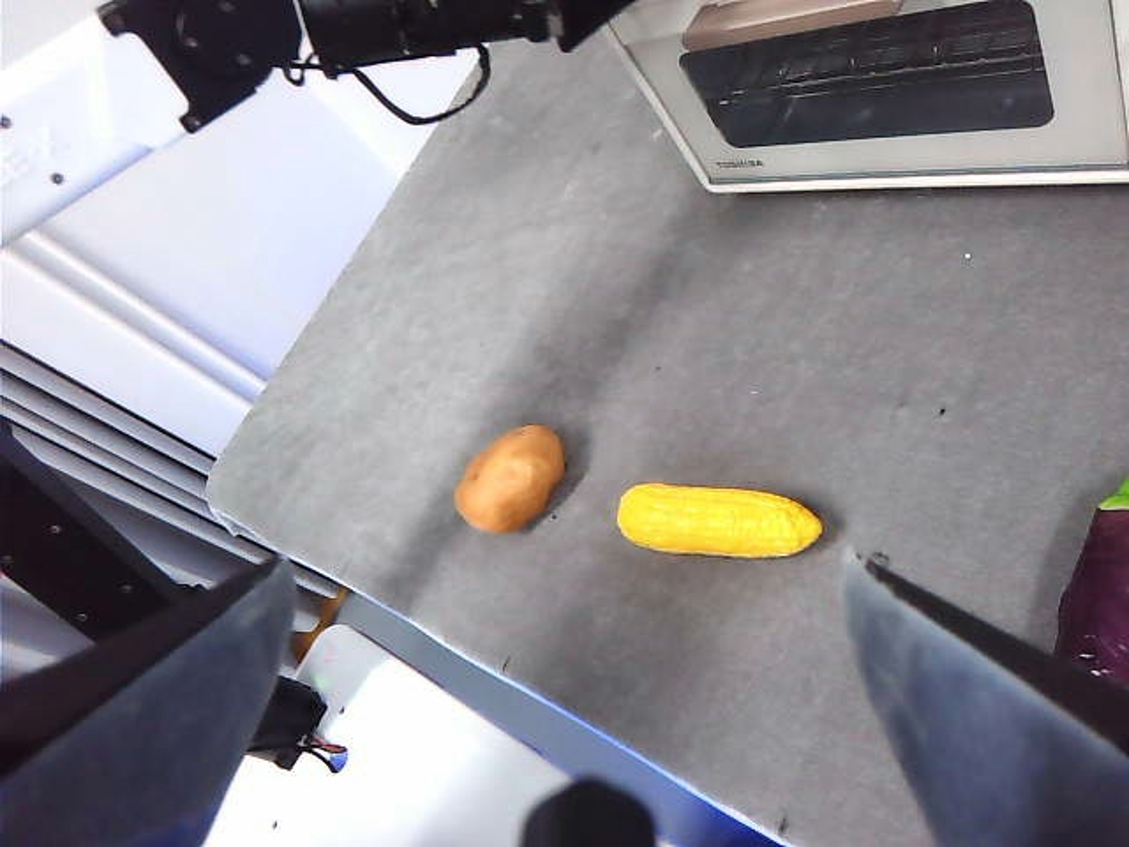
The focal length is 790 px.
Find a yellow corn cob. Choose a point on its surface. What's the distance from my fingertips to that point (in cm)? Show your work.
Where the fingertips would meet: at (578, 574), depth: about 13.4 cm
Yellow corn cob: at (672, 519), depth: about 48.9 cm
Forward = object depth - fingertip depth = 48.9 - 13.4 = 35.5 cm
Right of the fingertips: about 5.8 cm
Down from the fingertips: about 3.5 cm
Straight-line distance = sqrt(forward^2 + right^2 + down^2) = sqrt(35.5^2 + 5.8^2 + 3.5^2) = 36.1 cm
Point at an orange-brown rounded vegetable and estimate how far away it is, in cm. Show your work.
Pixel: (512, 477)
Opposite edges: (470, 523), (557, 435)
Size in pixels = sqrt((557 - 470)^2 + (523 - 435)^2) = 124 px
Real size: about 9.2 cm
Distance from the camera = focal length * real size / size in pixels = 790 * 9.2 / 124 = 58.6 cm
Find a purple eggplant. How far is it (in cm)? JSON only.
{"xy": [1096, 599], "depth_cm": 35.3}
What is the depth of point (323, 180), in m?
1.587
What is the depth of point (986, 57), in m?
0.422
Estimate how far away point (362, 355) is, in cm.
86.7
